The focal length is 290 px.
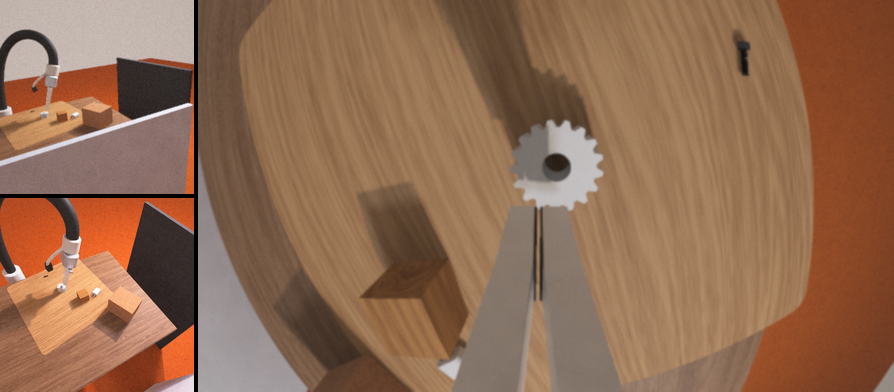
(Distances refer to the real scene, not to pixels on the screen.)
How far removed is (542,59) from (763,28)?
0.141 metres

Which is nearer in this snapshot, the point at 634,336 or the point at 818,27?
the point at 634,336

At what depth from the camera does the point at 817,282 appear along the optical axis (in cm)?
91.9

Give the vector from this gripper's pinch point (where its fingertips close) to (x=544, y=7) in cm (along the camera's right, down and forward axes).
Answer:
(0.2, -11.0, 1.5)

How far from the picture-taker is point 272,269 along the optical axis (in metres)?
0.193

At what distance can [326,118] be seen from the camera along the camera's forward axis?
149 mm

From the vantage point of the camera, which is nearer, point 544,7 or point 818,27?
point 544,7

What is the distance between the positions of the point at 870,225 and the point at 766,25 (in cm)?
176.4

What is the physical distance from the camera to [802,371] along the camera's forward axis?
3.675ft

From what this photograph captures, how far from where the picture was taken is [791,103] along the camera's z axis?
0.132 m

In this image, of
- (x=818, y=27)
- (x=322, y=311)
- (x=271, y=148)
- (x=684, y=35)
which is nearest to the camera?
(x=684, y=35)

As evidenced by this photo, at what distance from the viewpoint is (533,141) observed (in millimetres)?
126

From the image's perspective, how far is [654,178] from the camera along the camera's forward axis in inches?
5.96

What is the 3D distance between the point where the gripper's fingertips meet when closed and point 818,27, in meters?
1.359

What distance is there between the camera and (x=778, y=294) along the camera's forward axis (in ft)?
0.561

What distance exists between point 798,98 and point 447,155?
227 mm

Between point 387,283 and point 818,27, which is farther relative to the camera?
point 818,27

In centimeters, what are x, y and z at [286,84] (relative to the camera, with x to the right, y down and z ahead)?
(-19.5, -8.4, 14.2)

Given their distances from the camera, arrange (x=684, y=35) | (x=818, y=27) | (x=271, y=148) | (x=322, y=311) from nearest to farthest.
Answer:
(x=684, y=35)
(x=271, y=148)
(x=322, y=311)
(x=818, y=27)

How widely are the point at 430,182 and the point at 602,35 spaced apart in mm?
125

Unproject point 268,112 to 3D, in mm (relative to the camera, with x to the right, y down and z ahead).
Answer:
(-225, -67, 148)

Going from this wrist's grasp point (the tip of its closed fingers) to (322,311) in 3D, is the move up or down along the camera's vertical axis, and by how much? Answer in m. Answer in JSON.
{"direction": "down", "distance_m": 0.098}

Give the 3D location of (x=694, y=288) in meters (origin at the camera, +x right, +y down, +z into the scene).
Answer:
(0.100, 0.062, 0.170)

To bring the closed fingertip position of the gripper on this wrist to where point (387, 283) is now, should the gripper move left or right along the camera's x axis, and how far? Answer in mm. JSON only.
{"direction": "left", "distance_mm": 90}

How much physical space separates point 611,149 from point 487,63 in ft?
0.263

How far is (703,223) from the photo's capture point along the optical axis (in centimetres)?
15.7

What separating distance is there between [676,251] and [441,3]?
0.661 ft
